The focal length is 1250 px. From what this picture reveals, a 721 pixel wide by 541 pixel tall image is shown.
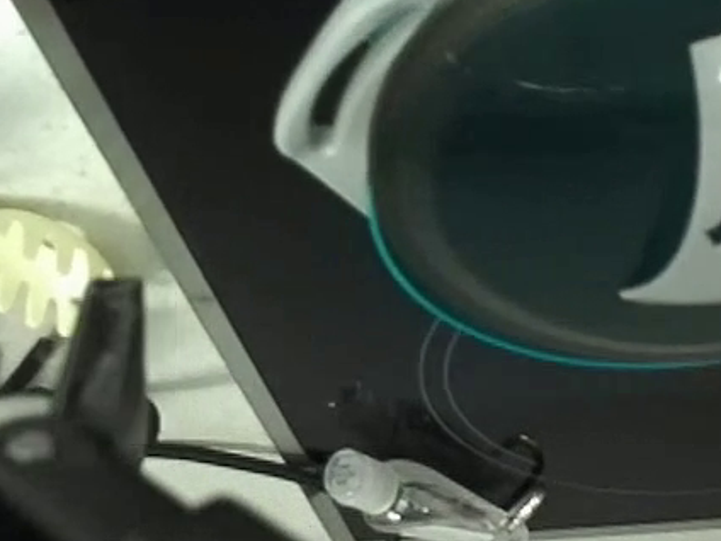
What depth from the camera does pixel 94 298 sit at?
0.15 m

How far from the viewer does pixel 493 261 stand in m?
0.22

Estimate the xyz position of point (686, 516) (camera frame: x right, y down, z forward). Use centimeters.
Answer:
(13.0, 9.8, 53.3)

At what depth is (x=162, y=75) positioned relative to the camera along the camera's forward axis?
1.075 feet

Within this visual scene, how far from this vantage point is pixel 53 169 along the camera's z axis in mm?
362

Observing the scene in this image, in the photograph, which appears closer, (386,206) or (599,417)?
(386,206)

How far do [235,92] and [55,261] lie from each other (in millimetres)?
82

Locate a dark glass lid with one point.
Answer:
(553, 211)

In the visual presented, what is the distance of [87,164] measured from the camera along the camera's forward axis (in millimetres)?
360

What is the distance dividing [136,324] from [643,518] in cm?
42.3

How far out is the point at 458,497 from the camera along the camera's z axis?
50.1 centimetres

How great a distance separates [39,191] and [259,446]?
0.17m

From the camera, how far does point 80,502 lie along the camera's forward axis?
106mm

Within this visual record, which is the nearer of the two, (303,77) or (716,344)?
(303,77)

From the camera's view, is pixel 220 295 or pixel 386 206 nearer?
pixel 386 206

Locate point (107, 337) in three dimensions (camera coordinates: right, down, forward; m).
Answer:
(-0.028, 0.007, 0.136)

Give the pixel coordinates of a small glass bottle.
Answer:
(425, 501)

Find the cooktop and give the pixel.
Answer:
[194,106]

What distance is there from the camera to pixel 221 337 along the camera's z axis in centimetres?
43.2

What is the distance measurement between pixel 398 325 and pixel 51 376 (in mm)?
116
